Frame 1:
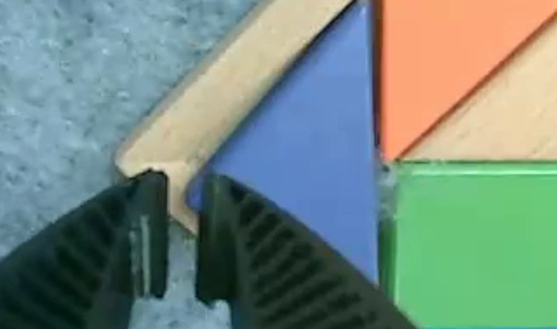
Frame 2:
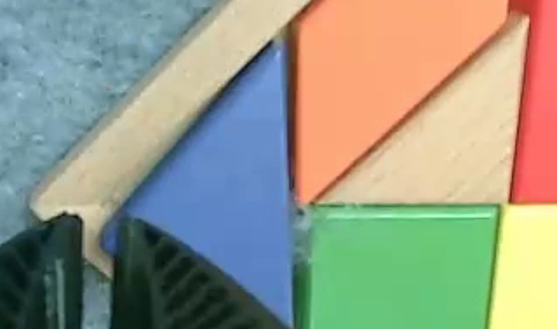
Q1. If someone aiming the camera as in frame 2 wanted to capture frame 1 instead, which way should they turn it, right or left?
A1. left

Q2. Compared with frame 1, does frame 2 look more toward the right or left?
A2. right

